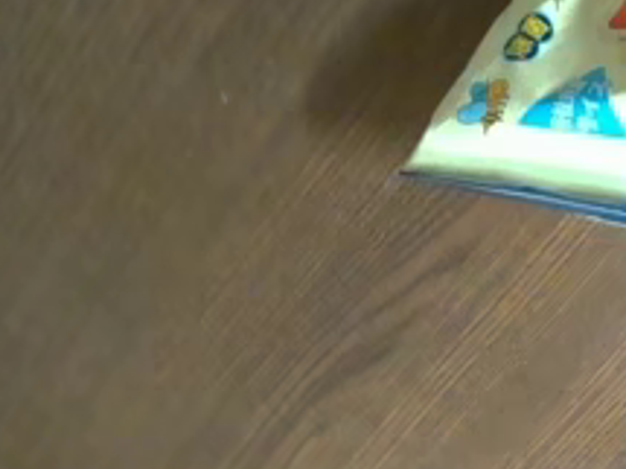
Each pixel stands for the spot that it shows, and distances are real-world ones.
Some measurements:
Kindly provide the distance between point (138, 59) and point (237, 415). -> Around 15.6 cm.
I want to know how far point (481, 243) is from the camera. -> Close to 37.2 cm.
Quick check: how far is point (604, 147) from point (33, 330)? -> ~26.4 cm
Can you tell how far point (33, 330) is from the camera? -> Somewhere near 42.2 cm.
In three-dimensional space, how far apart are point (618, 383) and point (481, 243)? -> Estimated: 7.7 cm.
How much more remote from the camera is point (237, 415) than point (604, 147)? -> Around 13.0 cm, I think.
